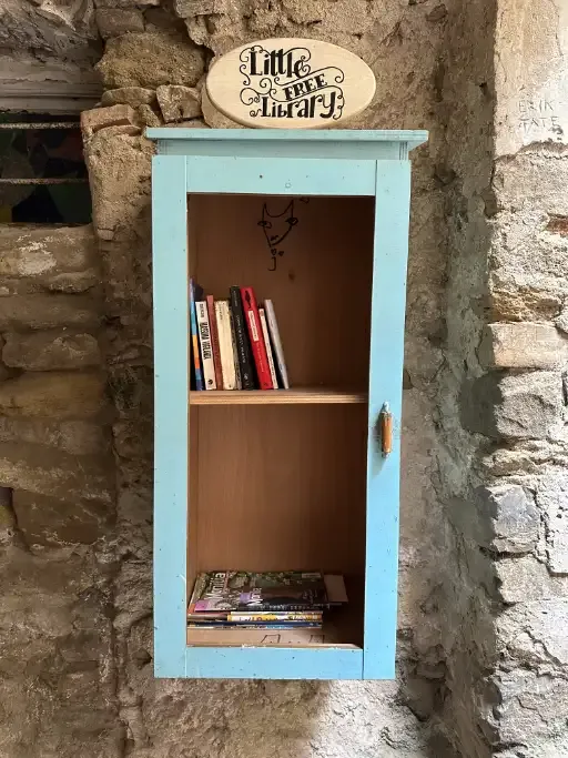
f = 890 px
the wooden door latch at (x=386, y=430) breadth: 0.02 m
real distance the wooden door latch at (x=386, y=430) to the book with colorful cover at (x=259, y=592): 0.45 m
the rough stone block at (x=151, y=60) longest dimension: 0.21 m
